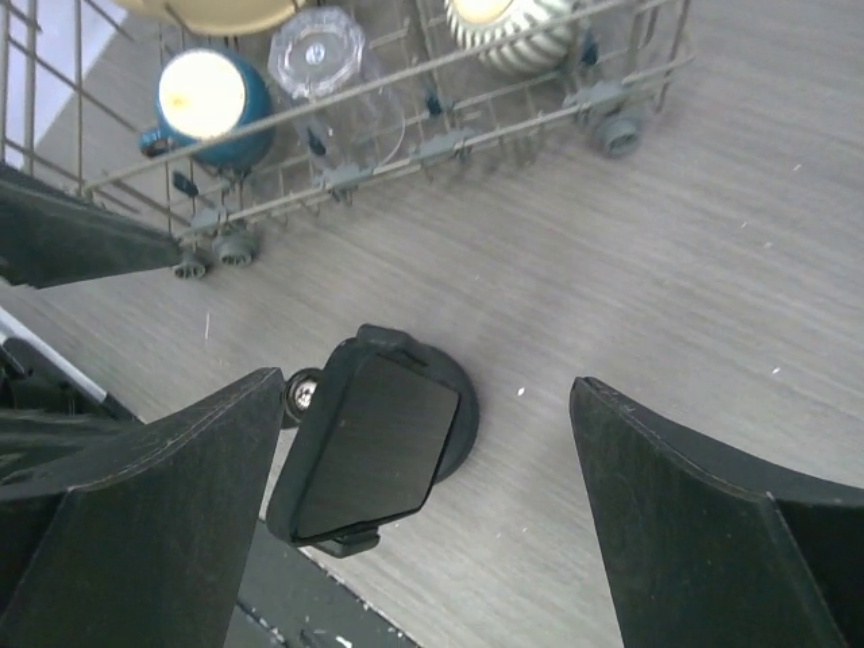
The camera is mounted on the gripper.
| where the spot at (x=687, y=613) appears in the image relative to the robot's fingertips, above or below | Below. |
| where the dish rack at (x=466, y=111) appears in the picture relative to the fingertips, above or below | Above. |
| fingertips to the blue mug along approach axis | 27.8 cm. |
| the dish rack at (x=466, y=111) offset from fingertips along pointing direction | 34.0 cm. |
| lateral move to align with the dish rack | Right: 2.8 cm. |
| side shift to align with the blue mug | Left: 15.5 cm. |
